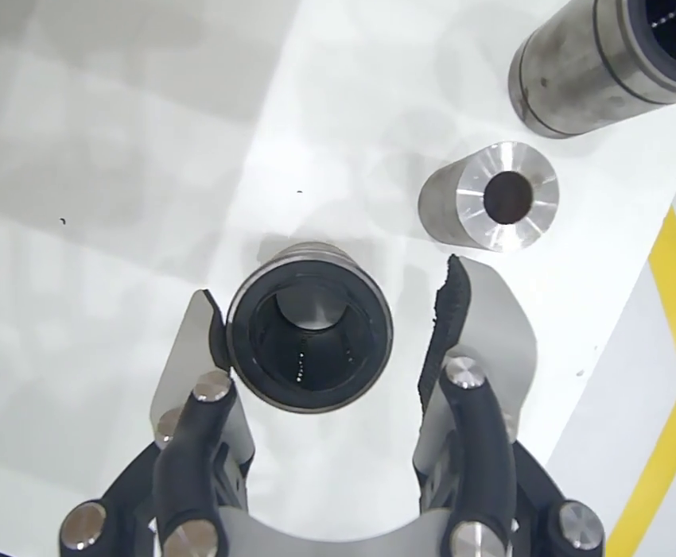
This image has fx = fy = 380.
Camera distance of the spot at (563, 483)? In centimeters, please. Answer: 84.5 cm
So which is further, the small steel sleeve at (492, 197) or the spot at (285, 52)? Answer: the spot at (285, 52)
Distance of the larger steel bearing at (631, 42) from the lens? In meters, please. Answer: 0.102 m
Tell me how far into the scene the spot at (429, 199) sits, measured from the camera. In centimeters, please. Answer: 15.8 cm
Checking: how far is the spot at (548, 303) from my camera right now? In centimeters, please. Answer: 18.4 cm
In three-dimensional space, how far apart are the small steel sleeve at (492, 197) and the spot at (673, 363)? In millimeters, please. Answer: 1044 mm
